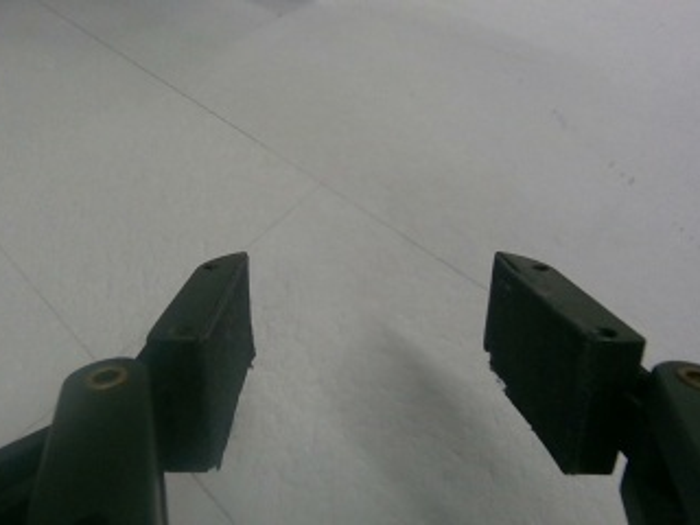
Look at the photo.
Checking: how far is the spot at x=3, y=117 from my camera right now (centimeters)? Maybe 19.3 centimeters.
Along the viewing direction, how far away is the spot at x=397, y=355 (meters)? Close to 0.137 meters.
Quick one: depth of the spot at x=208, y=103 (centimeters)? The spot at x=208, y=103 sits about 19.7 centimeters away.
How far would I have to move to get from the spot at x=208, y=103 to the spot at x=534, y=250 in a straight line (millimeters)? About 141 millimeters.
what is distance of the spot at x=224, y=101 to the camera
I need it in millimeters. About 198 millimeters from the camera.
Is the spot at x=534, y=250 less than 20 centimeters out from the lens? yes
